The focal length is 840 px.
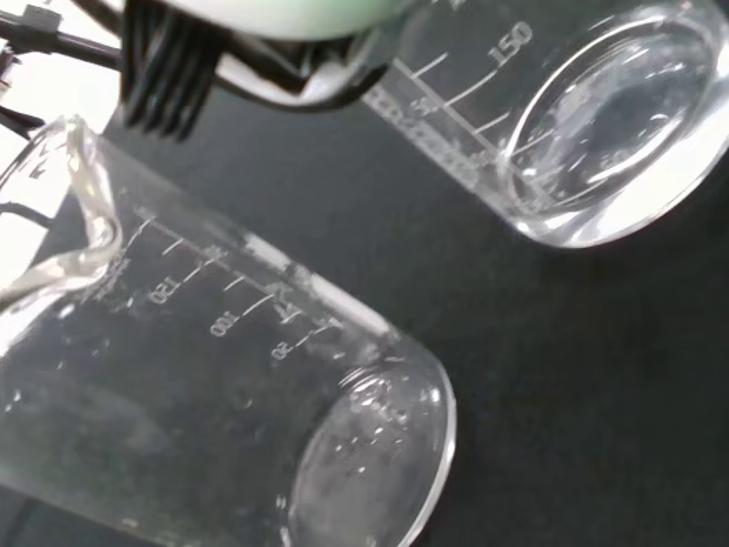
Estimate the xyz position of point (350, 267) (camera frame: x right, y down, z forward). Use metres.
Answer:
(-0.004, -0.002, 0.257)

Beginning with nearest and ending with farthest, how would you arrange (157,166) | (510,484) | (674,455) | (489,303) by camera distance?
1. (674,455)
2. (510,484)
3. (489,303)
4. (157,166)

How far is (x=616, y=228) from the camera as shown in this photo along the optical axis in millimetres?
174

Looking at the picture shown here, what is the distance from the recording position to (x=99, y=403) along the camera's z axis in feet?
0.474

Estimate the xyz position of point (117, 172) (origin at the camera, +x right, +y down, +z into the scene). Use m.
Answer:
(-0.040, -0.016, 0.139)

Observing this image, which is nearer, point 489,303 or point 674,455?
point 674,455

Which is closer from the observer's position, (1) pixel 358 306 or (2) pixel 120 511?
(2) pixel 120 511

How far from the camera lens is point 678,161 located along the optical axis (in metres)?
0.165

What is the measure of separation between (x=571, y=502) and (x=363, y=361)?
0.168 ft

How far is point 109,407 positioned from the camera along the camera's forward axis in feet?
0.480

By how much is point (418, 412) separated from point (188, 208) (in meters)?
0.069

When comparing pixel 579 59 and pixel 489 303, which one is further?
pixel 489 303

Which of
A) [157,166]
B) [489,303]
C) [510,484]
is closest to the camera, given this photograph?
[510,484]

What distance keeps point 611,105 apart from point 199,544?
0.119 m

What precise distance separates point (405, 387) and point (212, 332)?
0.163ft

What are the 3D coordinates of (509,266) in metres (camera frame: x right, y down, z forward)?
(0.035, -0.002, 0.201)

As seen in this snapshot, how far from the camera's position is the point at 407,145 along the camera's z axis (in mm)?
273

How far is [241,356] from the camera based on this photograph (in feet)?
0.527

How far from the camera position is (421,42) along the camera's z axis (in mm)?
150

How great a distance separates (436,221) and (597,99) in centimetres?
8.1

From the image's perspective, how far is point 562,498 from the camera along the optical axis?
0.154 meters

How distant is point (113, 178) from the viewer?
0.449 ft

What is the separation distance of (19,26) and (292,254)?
0.511 metres
